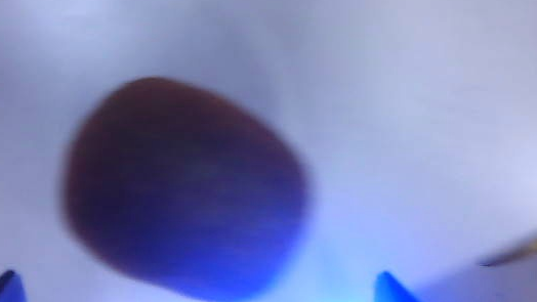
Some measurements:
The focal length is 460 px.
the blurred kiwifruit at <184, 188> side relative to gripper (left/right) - Left.
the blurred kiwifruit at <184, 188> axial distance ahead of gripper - 2.5 inches.
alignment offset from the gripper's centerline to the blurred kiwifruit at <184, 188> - Left by 0.5 inches, then down by 1.2 inches.
